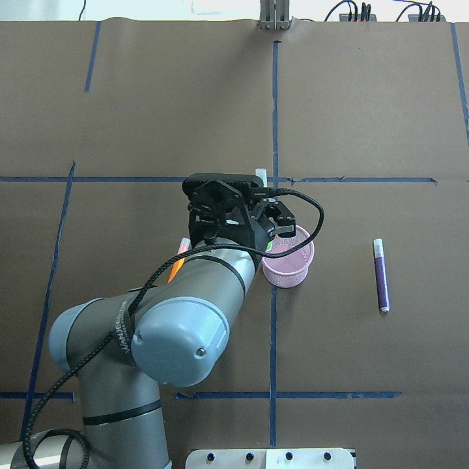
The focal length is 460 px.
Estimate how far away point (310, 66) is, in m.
0.995
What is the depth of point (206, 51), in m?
1.010
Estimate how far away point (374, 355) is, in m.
0.785
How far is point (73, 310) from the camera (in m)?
0.467
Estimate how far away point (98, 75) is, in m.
0.972
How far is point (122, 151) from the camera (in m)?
0.919
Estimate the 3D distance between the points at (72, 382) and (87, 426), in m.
0.373
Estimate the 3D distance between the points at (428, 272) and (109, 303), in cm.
57.7
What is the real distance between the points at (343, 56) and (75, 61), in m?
0.587
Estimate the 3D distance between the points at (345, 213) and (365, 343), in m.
0.245
